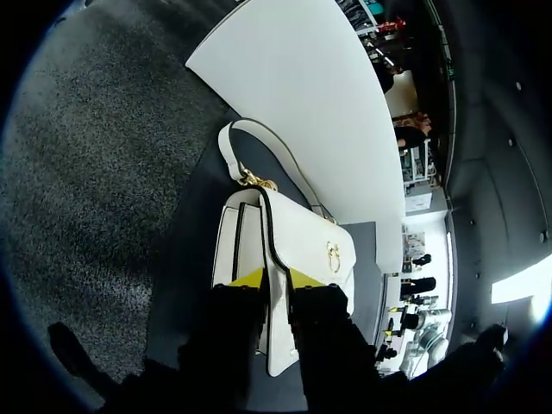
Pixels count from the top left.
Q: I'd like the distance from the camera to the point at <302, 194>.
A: 268 mm
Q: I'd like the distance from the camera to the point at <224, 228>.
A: 141 mm
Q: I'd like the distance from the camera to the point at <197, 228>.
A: 133 mm
